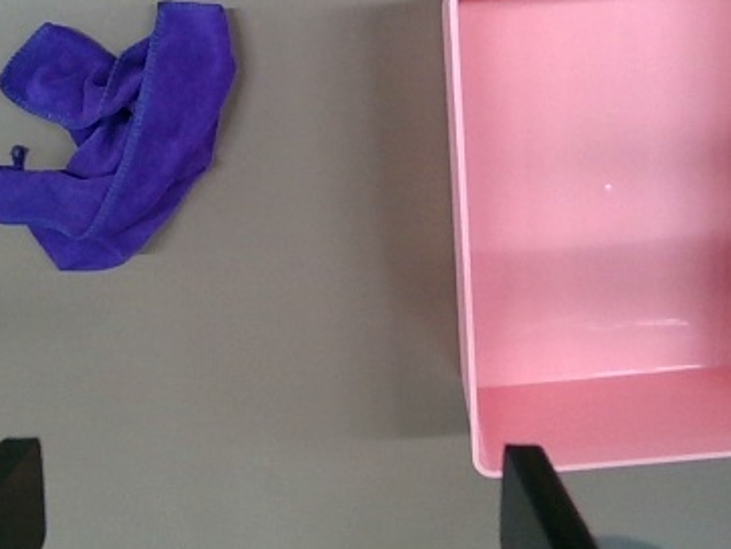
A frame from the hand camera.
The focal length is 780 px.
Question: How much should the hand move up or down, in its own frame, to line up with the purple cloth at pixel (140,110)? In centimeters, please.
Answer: 6.1 centimeters up

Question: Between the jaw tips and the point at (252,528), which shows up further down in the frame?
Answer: the point at (252,528)

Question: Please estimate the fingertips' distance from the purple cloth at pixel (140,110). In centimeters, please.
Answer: 38.1 centimeters

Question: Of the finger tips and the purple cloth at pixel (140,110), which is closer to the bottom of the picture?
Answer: the finger tips

